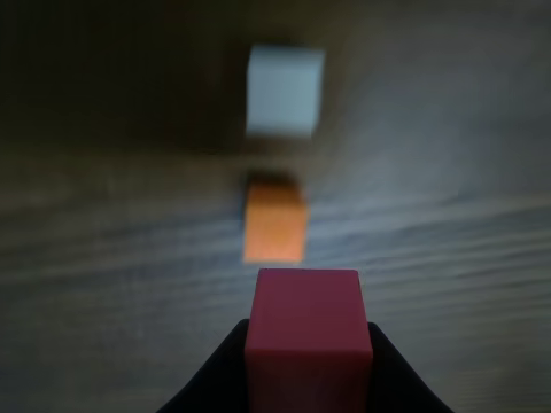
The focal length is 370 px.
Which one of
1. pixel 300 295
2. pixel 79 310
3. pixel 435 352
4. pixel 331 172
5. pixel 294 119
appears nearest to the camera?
pixel 300 295

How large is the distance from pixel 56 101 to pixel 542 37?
0.210m

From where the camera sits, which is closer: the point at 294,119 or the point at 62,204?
the point at 294,119

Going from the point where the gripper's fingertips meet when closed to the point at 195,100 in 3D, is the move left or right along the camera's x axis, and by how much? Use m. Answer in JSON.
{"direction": "left", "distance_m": 0.041}

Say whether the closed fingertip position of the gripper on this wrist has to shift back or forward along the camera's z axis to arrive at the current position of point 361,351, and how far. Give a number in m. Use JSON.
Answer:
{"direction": "back", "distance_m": 0.020}

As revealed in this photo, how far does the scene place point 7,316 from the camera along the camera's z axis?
194mm

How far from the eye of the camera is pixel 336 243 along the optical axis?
0.614 feet

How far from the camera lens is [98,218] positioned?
0.178m

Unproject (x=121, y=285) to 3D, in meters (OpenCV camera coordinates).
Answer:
(-0.076, 0.039, 0.191)

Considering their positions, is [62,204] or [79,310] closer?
[62,204]

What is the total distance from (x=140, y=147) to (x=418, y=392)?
0.477ft

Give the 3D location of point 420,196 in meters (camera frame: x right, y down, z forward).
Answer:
(0.072, -0.005, 0.180)

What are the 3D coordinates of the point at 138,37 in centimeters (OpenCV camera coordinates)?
(-5.4, -6.7, 15.1)

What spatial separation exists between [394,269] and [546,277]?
9.2cm

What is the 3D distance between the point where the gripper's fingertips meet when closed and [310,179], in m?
0.093

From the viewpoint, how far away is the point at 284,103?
0.150m

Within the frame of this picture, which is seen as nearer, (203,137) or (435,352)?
(203,137)

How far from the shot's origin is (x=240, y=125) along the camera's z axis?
0.165 metres

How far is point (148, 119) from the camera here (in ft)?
0.534

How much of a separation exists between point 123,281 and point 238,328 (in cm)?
11.9

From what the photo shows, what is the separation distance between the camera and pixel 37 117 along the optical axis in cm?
16.1

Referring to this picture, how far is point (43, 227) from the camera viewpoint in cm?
17.8

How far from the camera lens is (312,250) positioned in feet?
0.616

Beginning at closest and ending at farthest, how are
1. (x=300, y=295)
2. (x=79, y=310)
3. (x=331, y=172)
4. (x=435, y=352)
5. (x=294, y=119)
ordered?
(x=300, y=295) → (x=294, y=119) → (x=331, y=172) → (x=79, y=310) → (x=435, y=352)

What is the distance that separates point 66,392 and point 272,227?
157 mm

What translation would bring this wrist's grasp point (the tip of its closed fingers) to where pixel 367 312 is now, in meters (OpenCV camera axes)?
(0.044, 0.023, 0.107)
